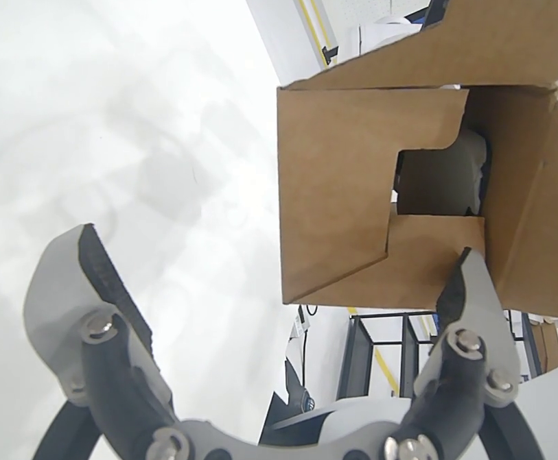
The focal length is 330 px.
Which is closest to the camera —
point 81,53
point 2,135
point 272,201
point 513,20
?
point 513,20

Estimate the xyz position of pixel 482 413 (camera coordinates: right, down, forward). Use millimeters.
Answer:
(45, 40, 68)

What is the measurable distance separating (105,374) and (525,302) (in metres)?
0.126

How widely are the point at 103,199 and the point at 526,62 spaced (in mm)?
299

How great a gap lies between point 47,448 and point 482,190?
15.4cm

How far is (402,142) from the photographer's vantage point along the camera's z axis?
99 millimetres

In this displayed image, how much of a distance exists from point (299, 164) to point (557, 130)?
7.4 cm

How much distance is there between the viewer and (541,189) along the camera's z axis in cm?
9.2

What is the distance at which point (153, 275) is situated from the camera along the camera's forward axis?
319 mm

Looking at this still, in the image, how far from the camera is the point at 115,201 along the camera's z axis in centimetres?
29.8

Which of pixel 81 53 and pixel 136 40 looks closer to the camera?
pixel 81 53

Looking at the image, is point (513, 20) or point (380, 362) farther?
point (380, 362)

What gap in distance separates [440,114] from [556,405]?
43.4 centimetres

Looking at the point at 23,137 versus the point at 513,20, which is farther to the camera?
the point at 23,137

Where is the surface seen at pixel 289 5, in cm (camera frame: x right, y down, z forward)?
(7.5, -166.8, 240.5)

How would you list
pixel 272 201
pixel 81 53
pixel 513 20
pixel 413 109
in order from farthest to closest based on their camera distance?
pixel 272 201
pixel 81 53
pixel 413 109
pixel 513 20

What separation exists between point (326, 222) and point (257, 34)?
1.896 ft

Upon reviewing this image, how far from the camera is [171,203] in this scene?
13.99 inches

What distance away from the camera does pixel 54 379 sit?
0.230m

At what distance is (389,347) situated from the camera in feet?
8.763

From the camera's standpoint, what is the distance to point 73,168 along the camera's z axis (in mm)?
267

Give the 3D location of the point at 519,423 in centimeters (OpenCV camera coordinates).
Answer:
(5.6, 4.5, 7.0)

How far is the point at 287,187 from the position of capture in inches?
4.31
